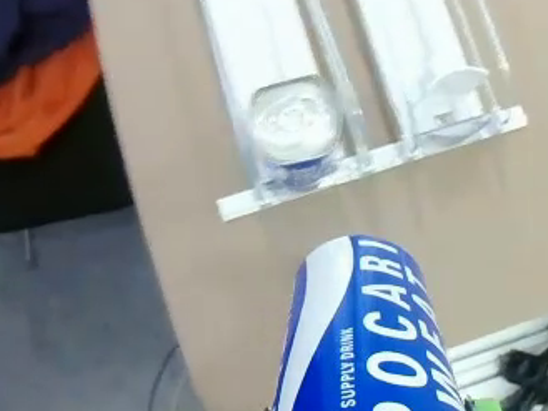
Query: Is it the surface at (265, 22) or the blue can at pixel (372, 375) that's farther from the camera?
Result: The surface at (265, 22).
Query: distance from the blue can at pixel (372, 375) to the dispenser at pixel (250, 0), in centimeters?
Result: Roughly 40.6cm.
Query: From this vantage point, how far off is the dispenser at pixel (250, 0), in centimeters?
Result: Roughly 47.2cm.
